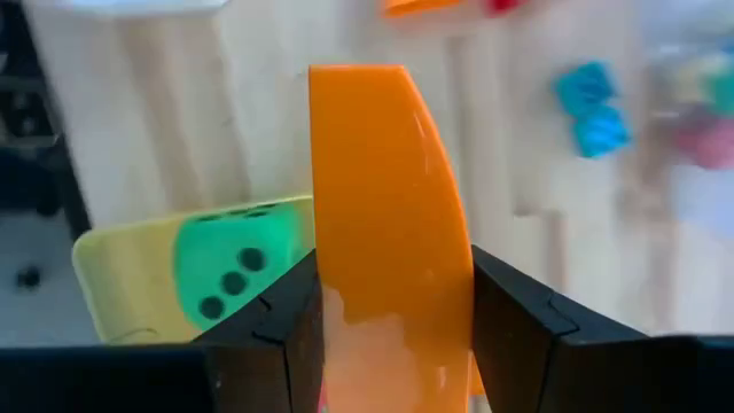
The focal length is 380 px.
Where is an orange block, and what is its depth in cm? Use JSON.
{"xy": [393, 252], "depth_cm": 8.7}
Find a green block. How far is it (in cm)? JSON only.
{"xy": [237, 247], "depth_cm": 24.1}
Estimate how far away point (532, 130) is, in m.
0.311
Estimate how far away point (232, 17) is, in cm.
28.8
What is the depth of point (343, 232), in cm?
8.6
